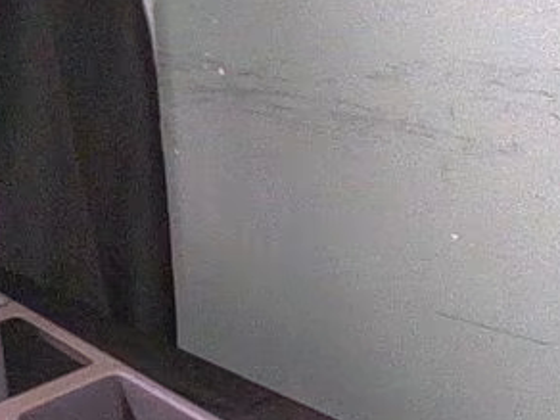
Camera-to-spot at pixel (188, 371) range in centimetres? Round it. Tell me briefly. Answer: Roughly 60 centimetres from the viewpoint.
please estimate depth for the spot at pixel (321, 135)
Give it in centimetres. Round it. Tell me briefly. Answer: That's 85 centimetres.
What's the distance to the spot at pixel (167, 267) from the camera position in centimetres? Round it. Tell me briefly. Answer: Its depth is about 106 centimetres.
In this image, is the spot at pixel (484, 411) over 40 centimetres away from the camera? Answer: yes
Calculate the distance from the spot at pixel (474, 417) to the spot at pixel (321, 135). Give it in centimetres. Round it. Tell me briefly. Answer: Looks like 35 centimetres.
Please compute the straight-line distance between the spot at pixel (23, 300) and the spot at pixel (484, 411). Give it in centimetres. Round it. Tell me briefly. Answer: The distance is about 50 centimetres.
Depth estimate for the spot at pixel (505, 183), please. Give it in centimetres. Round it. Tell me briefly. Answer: The depth is 73 centimetres.
